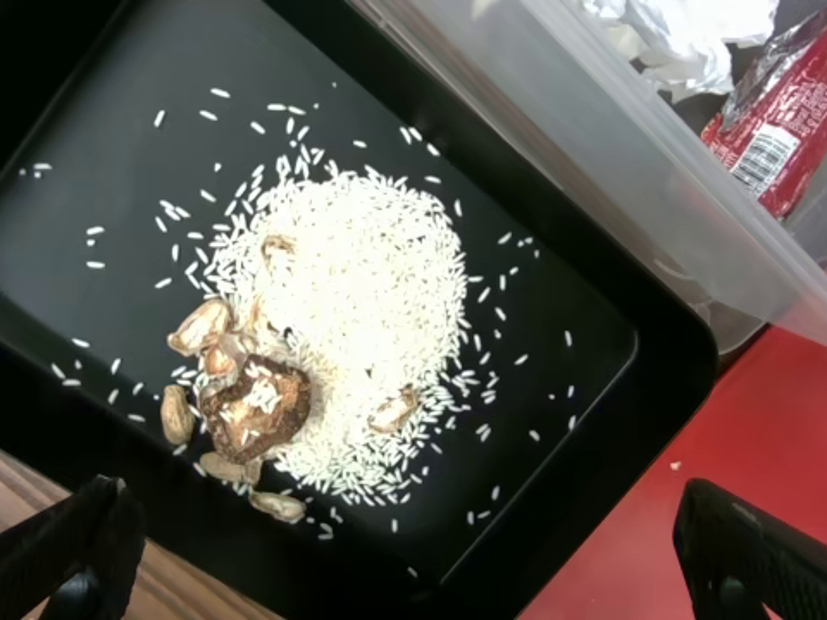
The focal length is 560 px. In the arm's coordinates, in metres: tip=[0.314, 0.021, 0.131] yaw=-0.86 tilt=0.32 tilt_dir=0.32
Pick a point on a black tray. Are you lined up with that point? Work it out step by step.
Black tray: pixel (61, 76)
Going straight down, the gripper lands at: (365, 343)
Gap right in the image ~ -0.110 m
Gap up in the image ~ 0.099 m
Image right, in the arm's axes = (cos(yaw), sin(yaw)) = (cos(-0.86), sin(-0.86)) = (0.652, -0.758)
Image up, in the arm's axes = (-sin(yaw), cos(yaw)) = (0.758, 0.652)
Move = gap right * image right + gap up * image up = -0.110 * (0.652, -0.758) + 0.099 * (0.758, 0.652) = (0.003, 0.148) m
New position = tip + move = (0.314, 0.021) + (0.003, 0.148) = (0.317, 0.169) m
Distance to move = sqrt(0.003**2 + 0.148**2) = 0.148 m
Lined up (within 0.02 m)? 0.148 >= 0.02, so no
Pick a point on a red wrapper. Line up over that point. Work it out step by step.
Red wrapper: pixel (793, 97)
Going straight down, the gripper lands at: (365, 343)
Gap right in the image ~ 0.167 m
Gap up in the image ~ 0.099 m
Image right, in the arm's axes = (cos(yaw), sin(yaw)) = (cos(-0.86), sin(-0.86)) = (0.652, -0.758)
Image up, in the arm's axes = (-sin(yaw), cos(yaw)) = (0.758, 0.652)
Move = gap right * image right + gap up * image up = 0.167 * (0.652, -0.758) + 0.099 * (0.758, 0.652) = (0.184, -0.062) m
New position = tip + move = (0.314, 0.021) + (0.184, -0.062) = (0.498, -0.041) m
Distance to move = sqrt(0.184**2 + (-0.062)**2) = 0.194 m
Lined up already (within 0.02 m)? 0.194 >= 0.02, so no
